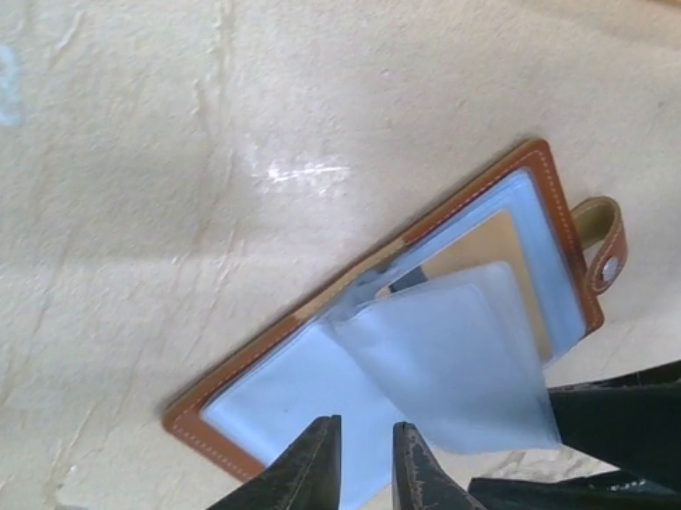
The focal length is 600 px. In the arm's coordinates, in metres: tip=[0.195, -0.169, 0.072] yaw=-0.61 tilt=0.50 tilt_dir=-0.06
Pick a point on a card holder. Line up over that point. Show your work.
Card holder: pixel (291, 361)
Where the gripper would land: (288, 302)
Error right in the image ≈ -0.003 m
Error up in the image ≈ -0.019 m
Image right, in the arm's axes = (cos(yaw), sin(yaw)) = (cos(-0.61), sin(-0.61)) = (0.820, -0.573)
Image up, in the arm's axes = (-sin(yaw), cos(yaw)) = (0.573, 0.820)
Move = error right * image right + error up * image up = -0.003 * (0.820, -0.573) + (-0.019) * (0.573, 0.820) = (-0.013, -0.014) m
Goal = tip + move = (0.195, -0.169) + (-0.013, -0.014) = (0.182, -0.183) m
Distance to move = sqrt((-0.013)^2 + (-0.014)^2) = 0.019 m
Lined up before moving (within 0.02 m)? 0.019 < 0.02, so yes
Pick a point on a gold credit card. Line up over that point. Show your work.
Gold credit card: pixel (490, 243)
Where the gripper would land: (288, 302)
Error right in the image ≈ 0.072 m
Error up in the image ≈ 0.011 m
Image right, in the arm's axes = (cos(yaw), sin(yaw)) = (cos(-0.61), sin(-0.61)) = (0.820, -0.573)
Image up, in the arm's axes = (-sin(yaw), cos(yaw)) = (0.573, 0.820)
Move = error right * image right + error up * image up = 0.072 * (0.820, -0.573) + 0.011 * (0.573, 0.820) = (0.065, -0.032) m
Goal = tip + move = (0.195, -0.169) + (0.065, -0.032) = (0.260, -0.201) m
Distance to move = sqrt(0.065^2 + (-0.032)^2) = 0.072 m
Lined up before moving (within 0.02 m)? 0.072 >= 0.02, so no
